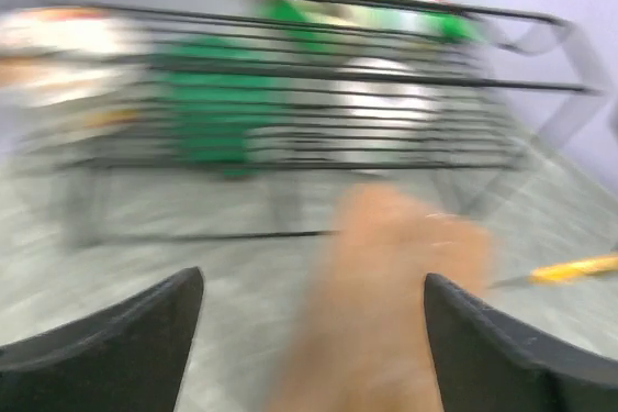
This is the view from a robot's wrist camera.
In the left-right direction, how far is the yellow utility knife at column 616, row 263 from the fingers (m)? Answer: right by 0.224
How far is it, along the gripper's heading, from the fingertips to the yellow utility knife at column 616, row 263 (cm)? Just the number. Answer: 10.9
